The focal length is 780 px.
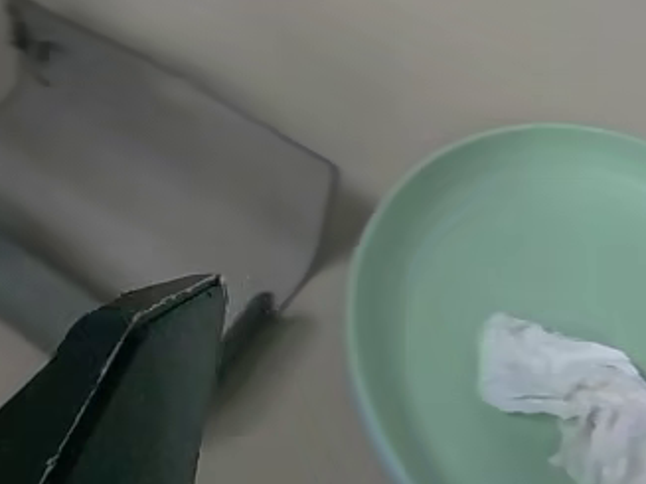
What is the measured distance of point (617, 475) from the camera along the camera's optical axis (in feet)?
0.820

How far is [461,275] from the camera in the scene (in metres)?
0.286

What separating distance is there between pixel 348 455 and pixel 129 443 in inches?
7.62

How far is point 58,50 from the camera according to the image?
1.066 ft

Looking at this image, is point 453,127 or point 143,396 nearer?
point 143,396

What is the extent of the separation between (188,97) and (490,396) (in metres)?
0.163

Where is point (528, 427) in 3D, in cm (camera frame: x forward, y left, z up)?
(26.0, -7.0, -6.3)

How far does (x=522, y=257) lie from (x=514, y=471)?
8.4 cm

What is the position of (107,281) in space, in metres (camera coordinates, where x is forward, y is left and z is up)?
(0.272, 0.073, -0.013)

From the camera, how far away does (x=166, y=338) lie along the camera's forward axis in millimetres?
84

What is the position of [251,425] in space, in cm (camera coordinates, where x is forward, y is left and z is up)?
(26.1, 2.3, -6.1)

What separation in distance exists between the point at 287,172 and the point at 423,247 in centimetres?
6.4

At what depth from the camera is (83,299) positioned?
0.859ft

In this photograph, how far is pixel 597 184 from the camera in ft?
1.031

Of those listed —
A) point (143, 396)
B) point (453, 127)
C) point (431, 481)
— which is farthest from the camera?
point (453, 127)

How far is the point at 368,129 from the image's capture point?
33.7 cm

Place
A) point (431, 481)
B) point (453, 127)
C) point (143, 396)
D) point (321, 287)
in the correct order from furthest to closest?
point (453, 127), point (321, 287), point (431, 481), point (143, 396)

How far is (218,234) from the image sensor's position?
11.79 inches

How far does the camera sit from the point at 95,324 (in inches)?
3.13

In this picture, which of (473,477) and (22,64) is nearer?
(473,477)

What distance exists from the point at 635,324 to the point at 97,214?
0.203 m

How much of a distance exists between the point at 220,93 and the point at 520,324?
0.162 meters

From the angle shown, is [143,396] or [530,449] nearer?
[143,396]
